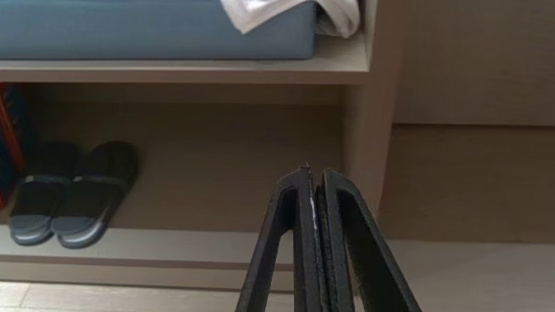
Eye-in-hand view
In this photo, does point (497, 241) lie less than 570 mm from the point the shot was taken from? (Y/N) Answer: N.
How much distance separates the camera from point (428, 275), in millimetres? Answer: 953 mm.
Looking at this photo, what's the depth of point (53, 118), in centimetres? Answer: 124 cm.
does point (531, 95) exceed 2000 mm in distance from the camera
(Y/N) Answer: N.
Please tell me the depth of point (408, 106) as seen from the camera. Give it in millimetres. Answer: 1292 mm.
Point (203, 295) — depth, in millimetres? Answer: 926 mm.
